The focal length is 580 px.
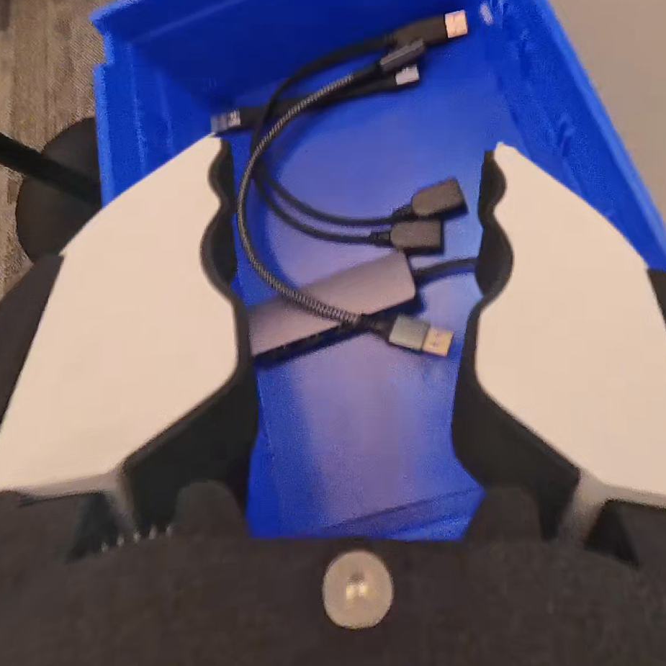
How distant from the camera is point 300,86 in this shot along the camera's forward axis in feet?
1.154

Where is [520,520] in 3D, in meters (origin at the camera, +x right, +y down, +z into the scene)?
(0.019, 0.017, 0.063)

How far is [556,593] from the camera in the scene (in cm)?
5.6

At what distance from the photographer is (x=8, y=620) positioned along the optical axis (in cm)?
5.6

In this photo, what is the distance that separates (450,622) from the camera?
54 mm

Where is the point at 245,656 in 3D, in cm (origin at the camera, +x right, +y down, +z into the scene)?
(-0.6, 2.3, 5.4)

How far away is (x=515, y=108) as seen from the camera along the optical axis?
295 millimetres

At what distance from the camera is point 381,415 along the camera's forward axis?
0.318 m

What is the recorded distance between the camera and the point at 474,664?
5.3 centimetres

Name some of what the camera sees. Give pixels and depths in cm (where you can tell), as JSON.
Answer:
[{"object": "blue bin", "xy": [555, 98], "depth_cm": 23.2}, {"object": "braided cable", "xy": [245, 207]}]

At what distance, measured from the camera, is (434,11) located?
317 millimetres
